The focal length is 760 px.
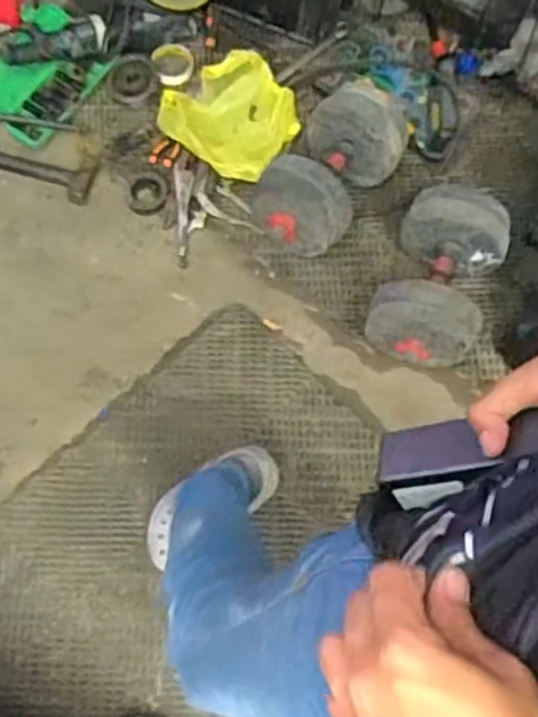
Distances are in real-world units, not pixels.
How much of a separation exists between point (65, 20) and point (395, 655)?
1.551 metres

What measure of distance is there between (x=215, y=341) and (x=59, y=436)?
336mm

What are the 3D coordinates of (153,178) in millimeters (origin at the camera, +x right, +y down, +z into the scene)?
(-234, -360, 1523)

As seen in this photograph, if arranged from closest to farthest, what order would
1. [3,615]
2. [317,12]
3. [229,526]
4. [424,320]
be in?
[229,526]
[3,615]
[424,320]
[317,12]

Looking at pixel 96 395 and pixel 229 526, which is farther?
pixel 96 395

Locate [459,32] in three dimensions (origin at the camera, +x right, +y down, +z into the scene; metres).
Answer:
(0.385, -0.670, 1.668)

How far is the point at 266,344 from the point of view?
143.7cm

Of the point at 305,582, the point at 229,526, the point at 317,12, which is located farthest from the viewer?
the point at 317,12

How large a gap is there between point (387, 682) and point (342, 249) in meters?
1.285

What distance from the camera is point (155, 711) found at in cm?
117.5

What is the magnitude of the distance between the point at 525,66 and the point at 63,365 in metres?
1.042

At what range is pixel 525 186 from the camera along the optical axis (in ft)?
5.445

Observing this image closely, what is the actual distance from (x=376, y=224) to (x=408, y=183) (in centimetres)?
11.7

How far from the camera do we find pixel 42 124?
4.967ft

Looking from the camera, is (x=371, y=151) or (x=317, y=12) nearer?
(x=371, y=151)

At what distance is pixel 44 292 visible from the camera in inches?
56.12

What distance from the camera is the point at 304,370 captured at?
1.431m

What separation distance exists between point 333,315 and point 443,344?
9.03 inches

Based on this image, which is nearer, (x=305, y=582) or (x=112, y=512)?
(x=305, y=582)

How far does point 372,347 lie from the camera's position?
1474 mm

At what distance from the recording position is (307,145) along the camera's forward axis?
59.15 inches

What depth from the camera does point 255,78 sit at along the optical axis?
1523 millimetres

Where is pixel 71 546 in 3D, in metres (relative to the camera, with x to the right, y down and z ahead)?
(-0.333, 0.318, 1.239)
